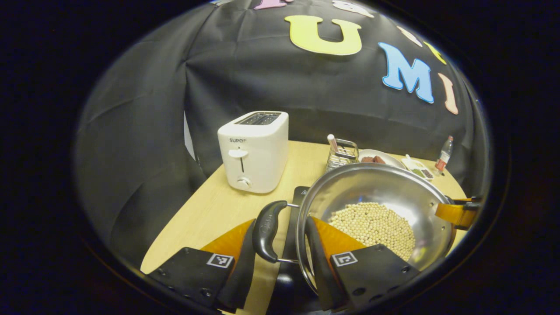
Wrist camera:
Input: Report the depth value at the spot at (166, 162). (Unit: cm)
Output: 44.8 centimetres
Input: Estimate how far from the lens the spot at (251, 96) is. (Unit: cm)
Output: 47.7 centimetres
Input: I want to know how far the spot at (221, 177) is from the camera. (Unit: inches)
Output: 14.5 inches
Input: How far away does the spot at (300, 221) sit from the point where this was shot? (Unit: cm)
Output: 12.6 centimetres
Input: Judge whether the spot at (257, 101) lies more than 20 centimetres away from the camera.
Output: Yes
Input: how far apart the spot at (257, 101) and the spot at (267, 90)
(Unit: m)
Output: 0.066 metres
